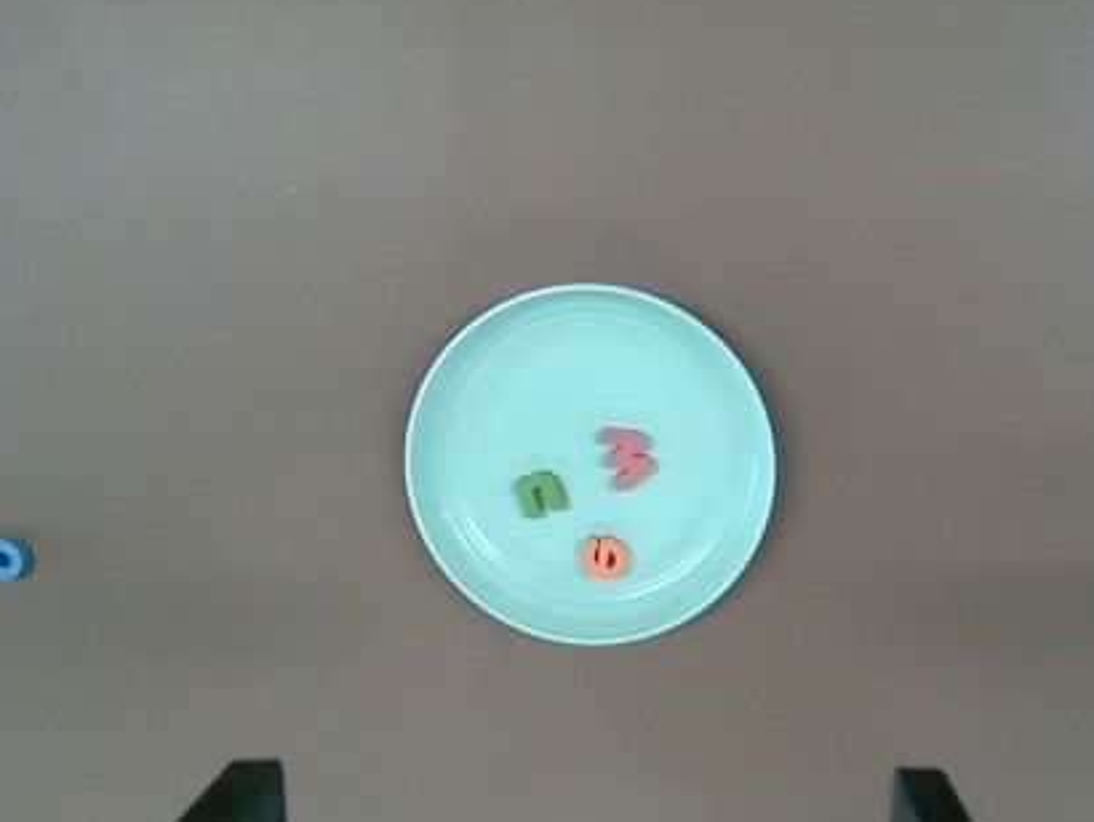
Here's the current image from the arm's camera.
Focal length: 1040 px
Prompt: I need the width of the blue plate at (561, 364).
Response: Roughly 0.198 meters

